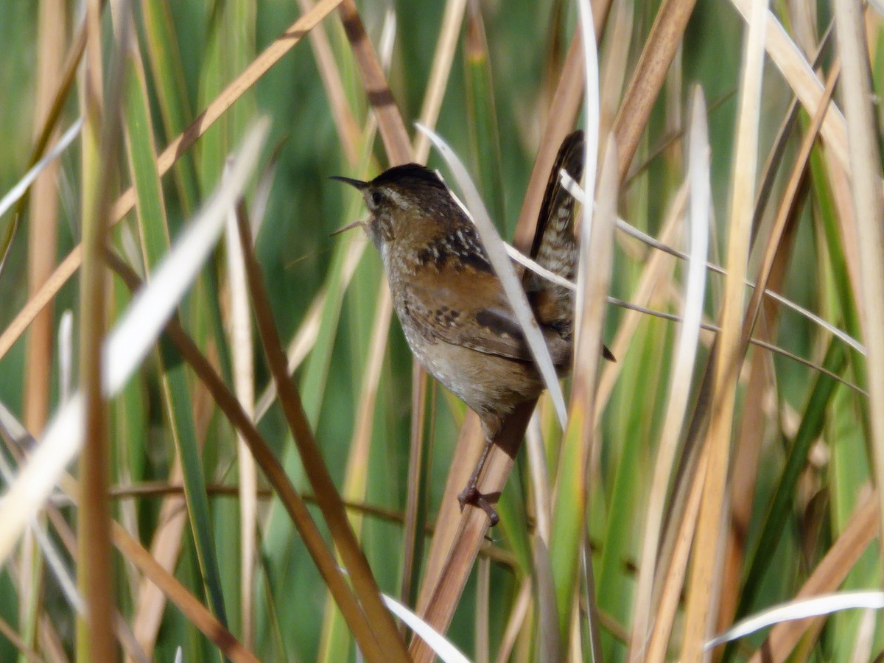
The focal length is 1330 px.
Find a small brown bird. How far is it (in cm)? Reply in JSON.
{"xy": [473, 291], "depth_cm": 36.5}
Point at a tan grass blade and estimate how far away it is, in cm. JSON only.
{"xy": [468, 446], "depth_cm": 31.1}
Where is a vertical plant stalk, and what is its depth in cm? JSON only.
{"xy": [243, 448], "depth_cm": 30.8}
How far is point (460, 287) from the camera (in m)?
0.367
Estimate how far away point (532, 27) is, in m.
0.395
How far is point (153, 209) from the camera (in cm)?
26.2
